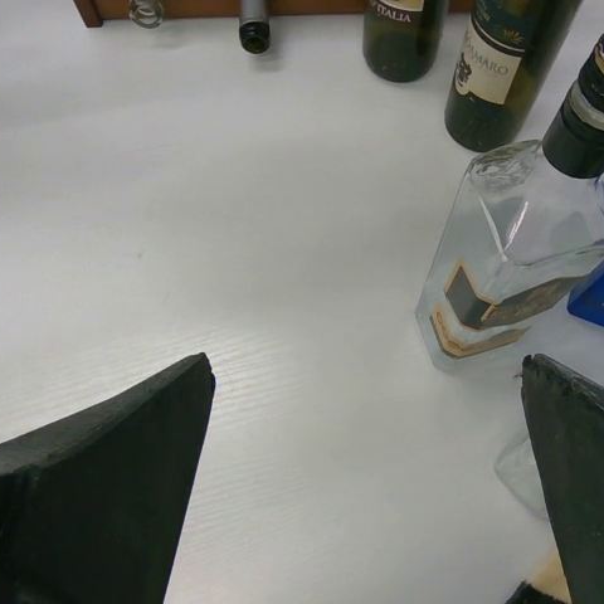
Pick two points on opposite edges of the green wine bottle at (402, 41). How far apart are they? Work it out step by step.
Physical size ~ 6.9 cm
Edge pixels: (364, 41), (438, 41)
Apparent size = 438 - 364 = 74 px
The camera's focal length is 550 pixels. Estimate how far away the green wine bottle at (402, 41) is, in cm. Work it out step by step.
Distance = focal length * physical size / apparent size = 550 * 6.9 / 74 = 51.3 cm
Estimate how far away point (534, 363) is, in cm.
14.0
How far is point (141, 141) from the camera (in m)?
0.484
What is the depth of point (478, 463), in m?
0.399
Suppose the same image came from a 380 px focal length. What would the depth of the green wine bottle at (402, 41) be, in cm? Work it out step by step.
Distance = focal length * physical size / apparent size = 380 * 6.9 / 74 = 35.4 cm
